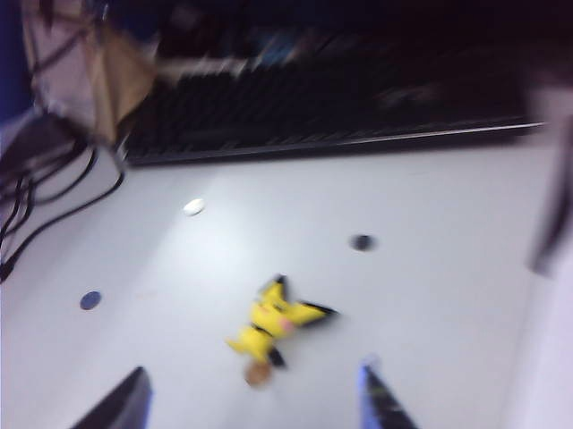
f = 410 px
camera range gap the pale silvery coin at x=194, y=207 over the doll at x=273, y=327 (millimetres): 130
range pixel x=7, y=187 to the pale silvery coin at x=194, y=207 (millimetres): 253
farthest of pixel x=312, y=26 and pixel x=325, y=325: pixel x=312, y=26
